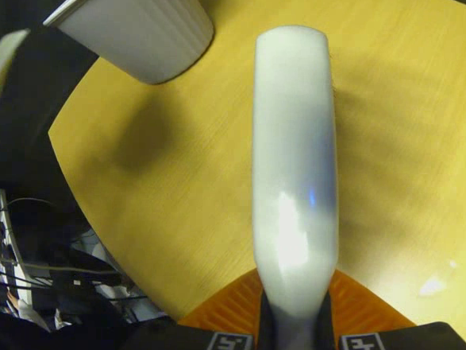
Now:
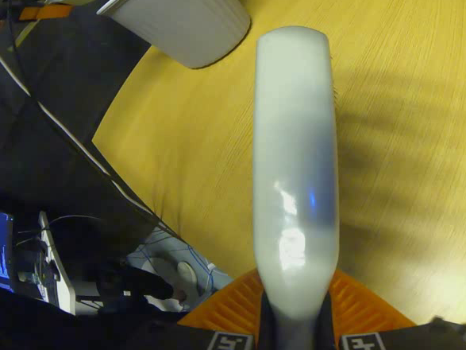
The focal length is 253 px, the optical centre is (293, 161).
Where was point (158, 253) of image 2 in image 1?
hidden
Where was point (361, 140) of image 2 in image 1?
hidden
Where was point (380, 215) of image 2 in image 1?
hidden
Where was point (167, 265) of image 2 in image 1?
hidden
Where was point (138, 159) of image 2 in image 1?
[88, 167]
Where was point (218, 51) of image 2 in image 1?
[174, 66]
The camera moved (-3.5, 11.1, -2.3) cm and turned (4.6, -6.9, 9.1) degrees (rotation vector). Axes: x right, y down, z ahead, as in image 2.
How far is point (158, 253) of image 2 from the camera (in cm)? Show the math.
In image 1: hidden, so can't triangulate
Estimated depth: about 126.0 cm
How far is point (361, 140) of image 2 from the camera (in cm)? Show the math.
In image 1: hidden, so can't triangulate
Estimated depth: about 27.9 cm
